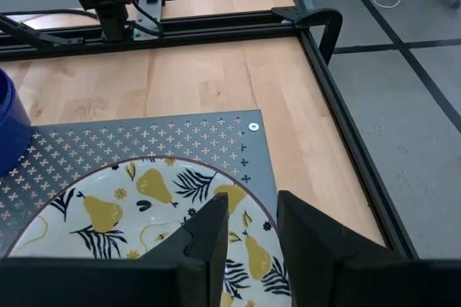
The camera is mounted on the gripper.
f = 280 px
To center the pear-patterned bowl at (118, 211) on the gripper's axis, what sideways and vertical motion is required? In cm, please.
6.8 to the left / 2.7 down
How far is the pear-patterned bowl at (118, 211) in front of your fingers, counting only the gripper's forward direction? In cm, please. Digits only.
3.6
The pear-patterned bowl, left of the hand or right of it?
left
